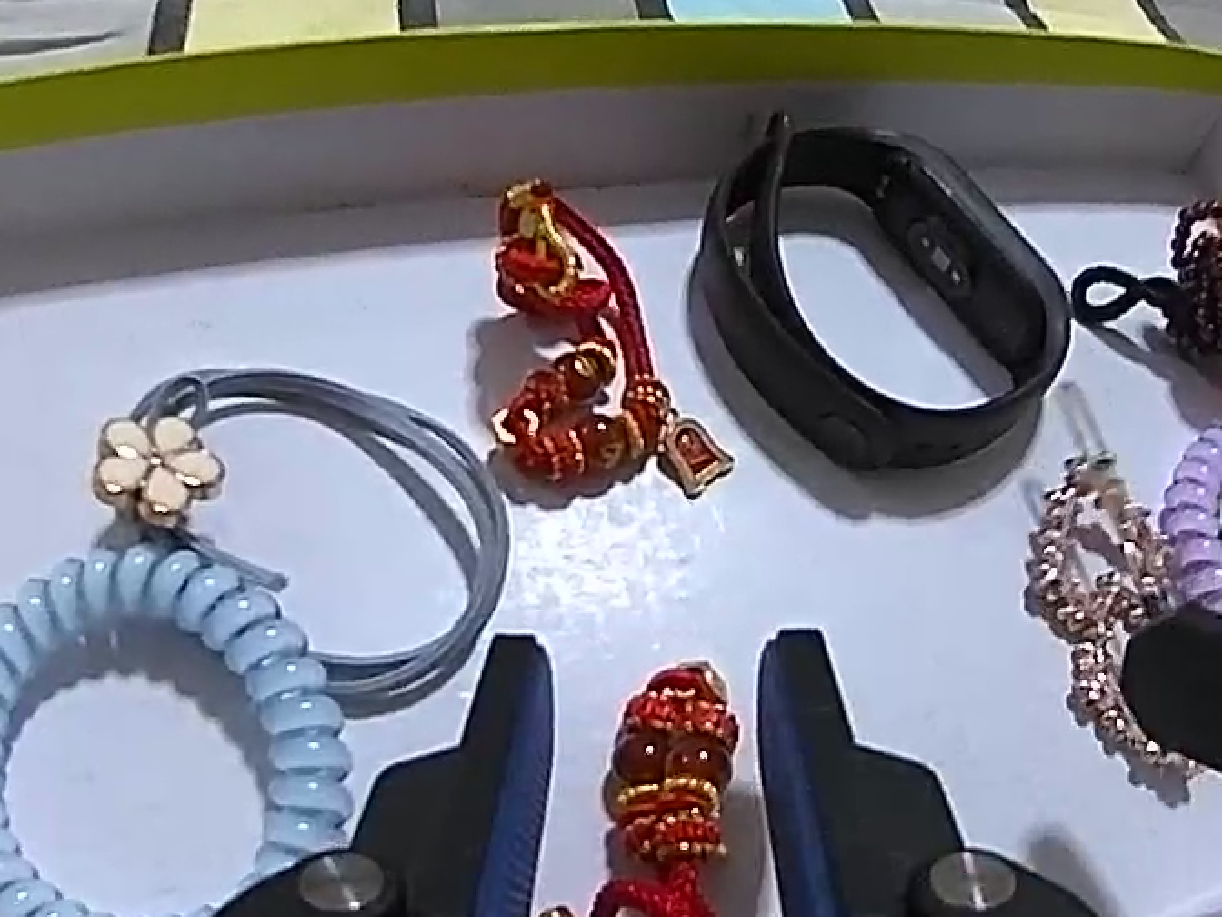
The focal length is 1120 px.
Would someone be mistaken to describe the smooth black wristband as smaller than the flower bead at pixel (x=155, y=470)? yes
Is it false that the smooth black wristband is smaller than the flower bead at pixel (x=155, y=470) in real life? yes
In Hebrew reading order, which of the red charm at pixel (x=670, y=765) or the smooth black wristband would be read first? the smooth black wristband
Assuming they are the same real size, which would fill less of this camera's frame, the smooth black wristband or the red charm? the smooth black wristband
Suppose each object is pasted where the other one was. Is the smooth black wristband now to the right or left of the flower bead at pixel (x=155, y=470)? left
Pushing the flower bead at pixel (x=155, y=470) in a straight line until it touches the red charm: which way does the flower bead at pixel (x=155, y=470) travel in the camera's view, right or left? right
